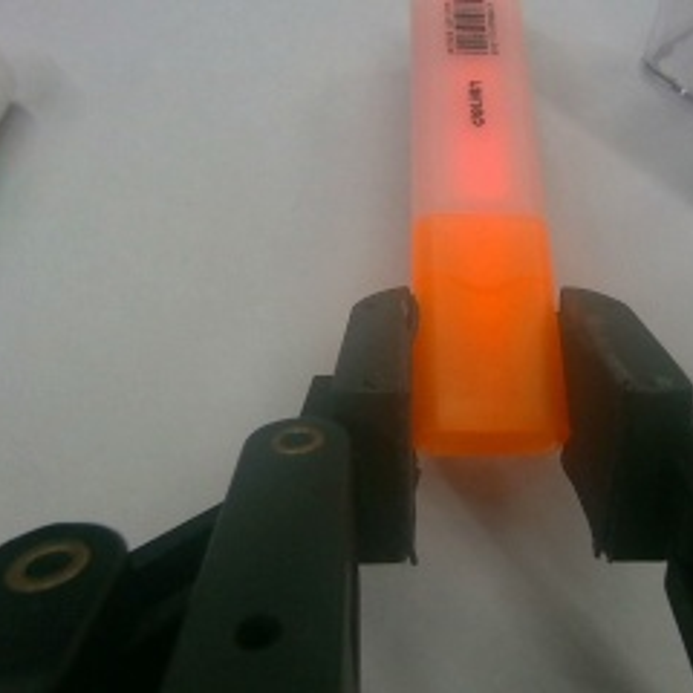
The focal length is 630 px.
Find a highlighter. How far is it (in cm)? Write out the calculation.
Position in the image: (480, 218)
Opposite edges: (413, 229), (545, 226)
Span in the image = √((545 − 413)² + (229 − 226)²) = 132 px
True span ≈ 2.2 cm
Distance from the camera = focal length × true span ÷ span in the image = 630 × 2.2 ÷ 132 = 10.5 cm
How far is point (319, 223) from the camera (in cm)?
14.0
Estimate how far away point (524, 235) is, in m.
0.104
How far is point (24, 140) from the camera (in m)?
0.151
